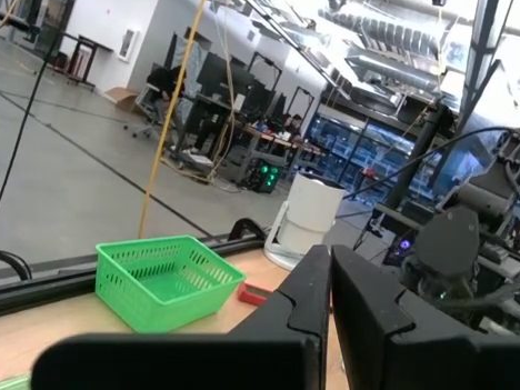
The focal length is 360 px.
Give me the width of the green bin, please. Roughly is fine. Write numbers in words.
Seventeen centimetres.
